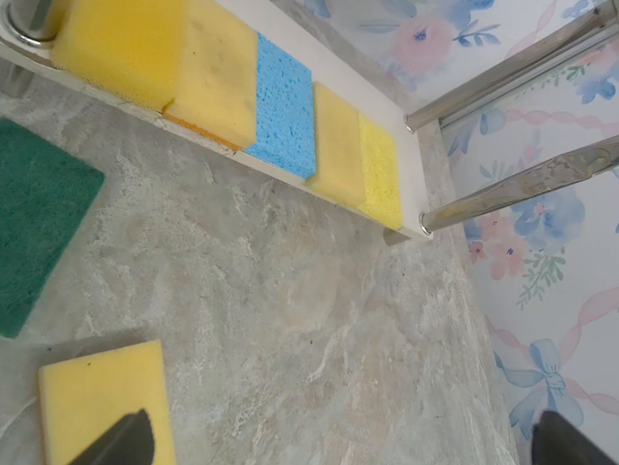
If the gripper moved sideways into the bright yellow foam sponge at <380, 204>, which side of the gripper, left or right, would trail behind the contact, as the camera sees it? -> Left
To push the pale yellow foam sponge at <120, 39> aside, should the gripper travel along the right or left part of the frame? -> Left
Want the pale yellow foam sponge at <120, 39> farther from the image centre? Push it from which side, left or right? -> Right
